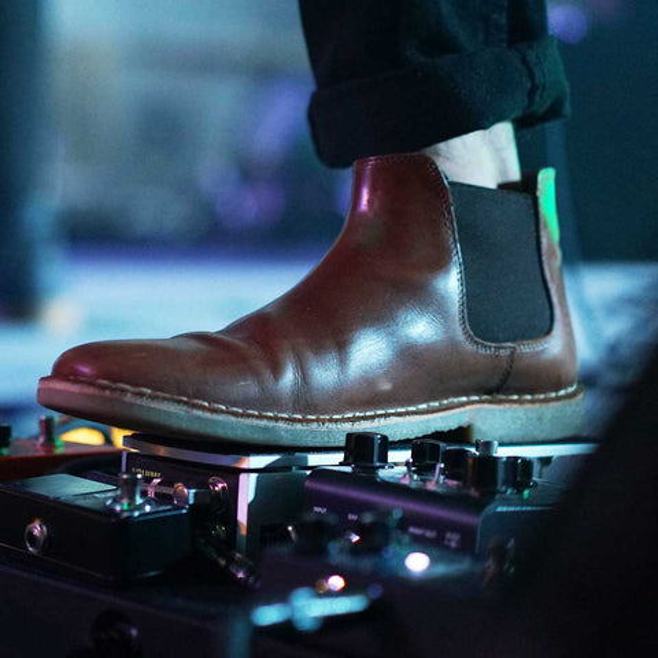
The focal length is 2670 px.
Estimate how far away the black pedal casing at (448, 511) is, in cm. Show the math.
Edge pixels: (305, 505), (542, 523)
True size ≈ 9.0 cm
Apparent size = √((542 - 305)² + (523 - 505)²) = 238 px
Distance from the camera = focal length × true size / apparent size = 2670 × 9.0 / 238 = 101.0 cm
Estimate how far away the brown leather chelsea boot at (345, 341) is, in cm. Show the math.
Edge pixels: (37, 385), (578, 368)
True size ≈ 23.6 cm
Apparent size = √((578 - 37)² + (385 - 368)²) = 541 px
Distance from the camera = focal length × true size / apparent size = 2670 × 23.6 / 541 = 116.5 cm
